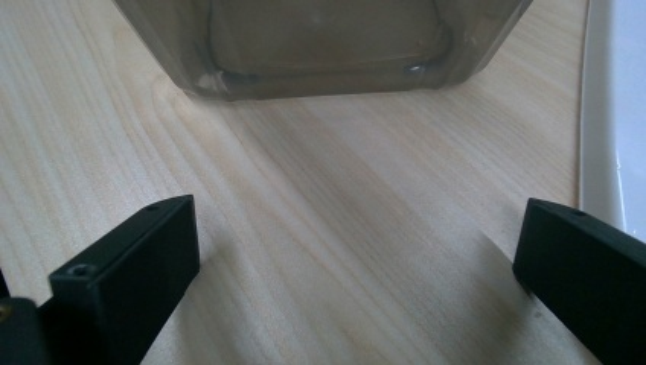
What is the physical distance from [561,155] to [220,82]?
124 millimetres

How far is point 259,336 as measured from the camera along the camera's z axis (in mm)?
88

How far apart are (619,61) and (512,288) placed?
93mm

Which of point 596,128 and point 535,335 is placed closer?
point 535,335

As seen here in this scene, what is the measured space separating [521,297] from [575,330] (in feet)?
0.081

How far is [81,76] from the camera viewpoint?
0.130m

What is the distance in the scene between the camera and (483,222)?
10.3 cm

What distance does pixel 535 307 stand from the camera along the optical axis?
0.300 feet

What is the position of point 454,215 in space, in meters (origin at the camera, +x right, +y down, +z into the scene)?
(0.042, 0.010, 0.104)

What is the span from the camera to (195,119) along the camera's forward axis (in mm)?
121

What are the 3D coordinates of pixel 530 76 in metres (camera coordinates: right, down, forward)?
(0.083, -0.042, 0.130)

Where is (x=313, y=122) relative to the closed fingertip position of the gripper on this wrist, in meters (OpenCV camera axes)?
(-0.012, -0.028, 0.008)

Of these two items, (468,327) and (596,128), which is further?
(596,128)

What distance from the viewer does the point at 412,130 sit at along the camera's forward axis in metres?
0.119

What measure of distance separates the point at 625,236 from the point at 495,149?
55 mm

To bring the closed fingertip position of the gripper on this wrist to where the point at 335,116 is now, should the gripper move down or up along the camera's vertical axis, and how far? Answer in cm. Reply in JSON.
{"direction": "up", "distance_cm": 3.1}

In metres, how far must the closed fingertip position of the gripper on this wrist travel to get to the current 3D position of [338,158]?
0.015

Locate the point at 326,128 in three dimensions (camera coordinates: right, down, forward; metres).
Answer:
(0.002, -0.019, 0.119)

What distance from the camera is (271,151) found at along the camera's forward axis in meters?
0.114

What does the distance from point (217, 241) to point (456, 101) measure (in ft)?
0.324

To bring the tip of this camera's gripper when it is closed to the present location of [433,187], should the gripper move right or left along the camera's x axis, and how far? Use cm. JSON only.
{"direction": "right", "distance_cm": 2.7}

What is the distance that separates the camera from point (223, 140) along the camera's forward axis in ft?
0.381

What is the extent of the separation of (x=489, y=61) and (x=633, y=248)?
97 mm

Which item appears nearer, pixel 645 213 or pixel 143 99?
pixel 645 213

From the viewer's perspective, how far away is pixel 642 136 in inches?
4.09
